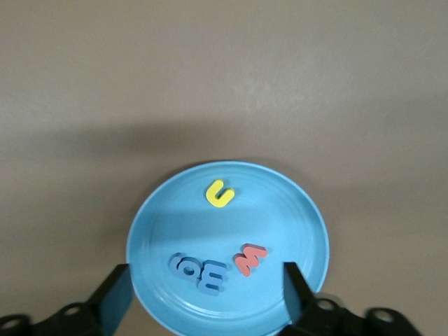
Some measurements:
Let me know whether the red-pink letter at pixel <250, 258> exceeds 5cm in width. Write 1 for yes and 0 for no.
0
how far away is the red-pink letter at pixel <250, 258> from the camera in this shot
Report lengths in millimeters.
276mm
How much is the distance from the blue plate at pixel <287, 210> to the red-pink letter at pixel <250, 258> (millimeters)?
63mm
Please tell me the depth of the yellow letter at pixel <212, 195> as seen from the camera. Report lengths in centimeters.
26cm
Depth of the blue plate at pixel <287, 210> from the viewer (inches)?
11in
